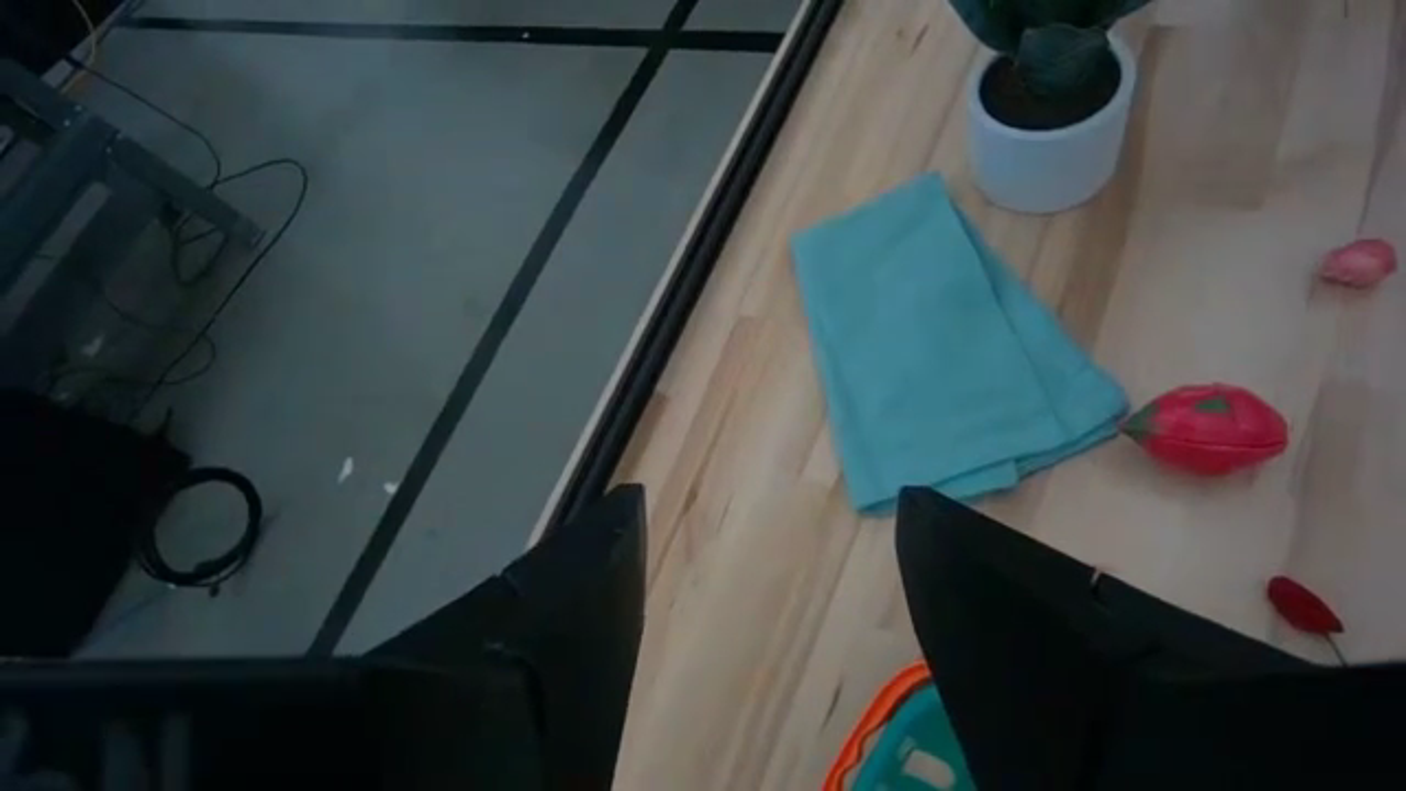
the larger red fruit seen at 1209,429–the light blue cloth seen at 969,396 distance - 12.5 centimetres
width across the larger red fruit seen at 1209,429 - 4.5 centimetres
